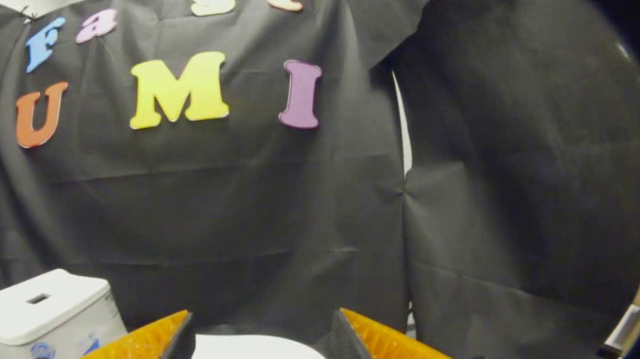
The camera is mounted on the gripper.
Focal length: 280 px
Looking at this photo, what's the depth of the spot at (216, 124)? In cm, please.
about 95.3cm

Looking at this photo, what's the depth of the spot at (241, 259)? In cm, please.
about 101.2cm

Looking at this photo, what's the depth of the spot at (179, 157)? In cm, please.
about 92.2cm

Looking at this photo, what's the depth of the spot at (297, 41)? In cm, please.
about 100.5cm

Looking at this photo, what's the depth of the spot at (502, 152)? In cm, please.
about 52.9cm

